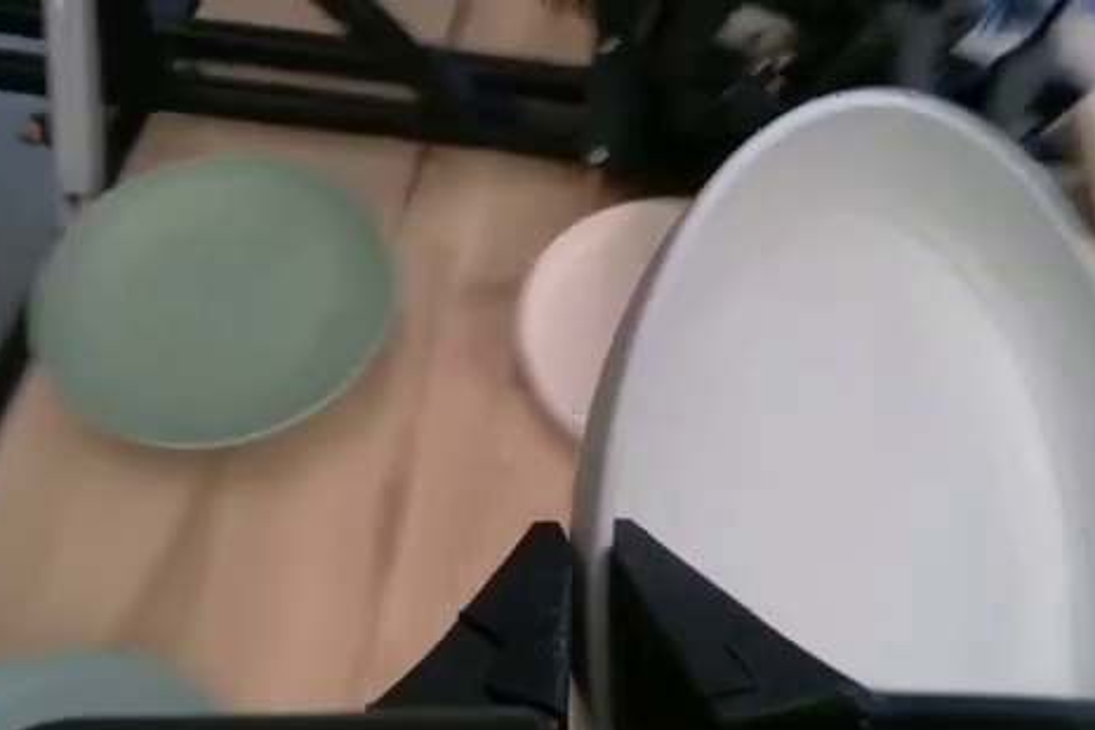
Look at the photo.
The green plate at pixel (217, 295) is approximately 20.5 centimetres in width.
Of the green plate at pixel (217, 295) and the white plate at pixel (877, 434), the camera is closer to the white plate.
